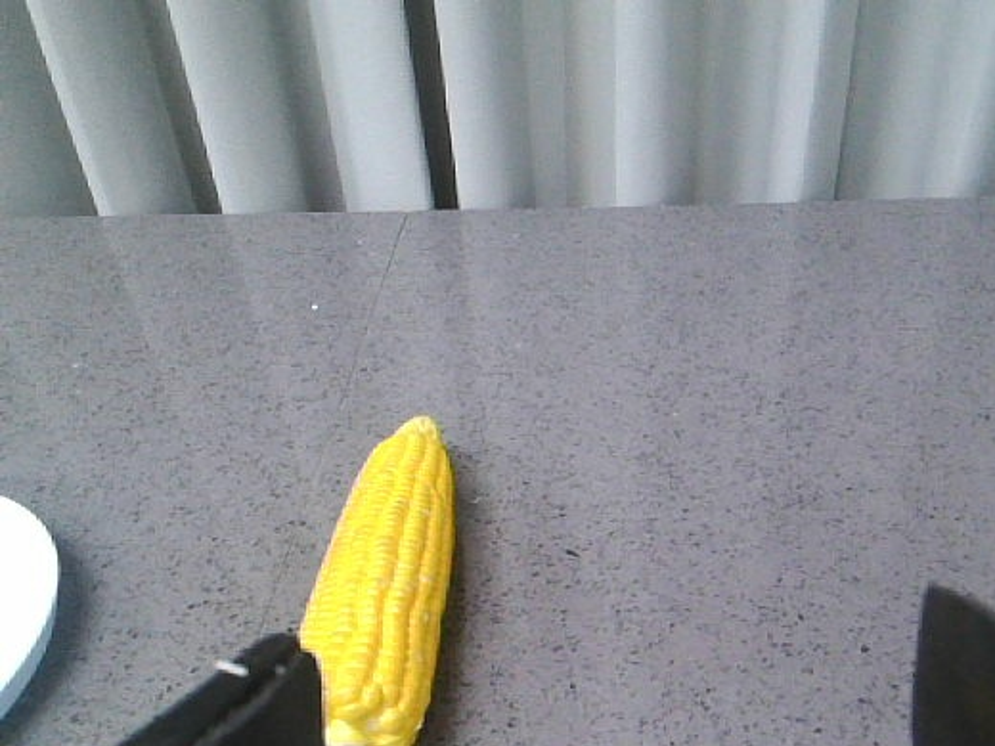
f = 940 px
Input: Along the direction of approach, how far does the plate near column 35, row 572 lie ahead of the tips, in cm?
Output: 23.4
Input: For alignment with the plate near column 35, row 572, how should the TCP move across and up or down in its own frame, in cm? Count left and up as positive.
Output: 23.1, -11.2
